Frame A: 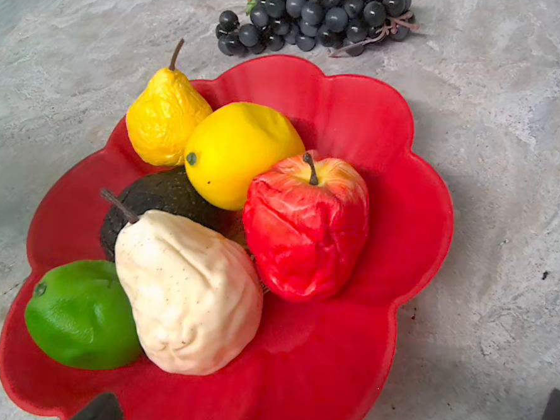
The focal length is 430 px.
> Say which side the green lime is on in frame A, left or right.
Left
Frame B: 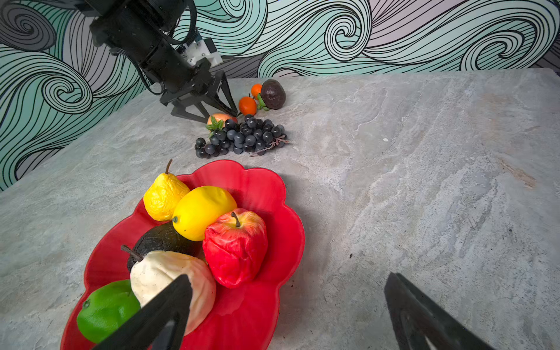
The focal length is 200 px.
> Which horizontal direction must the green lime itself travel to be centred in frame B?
Right
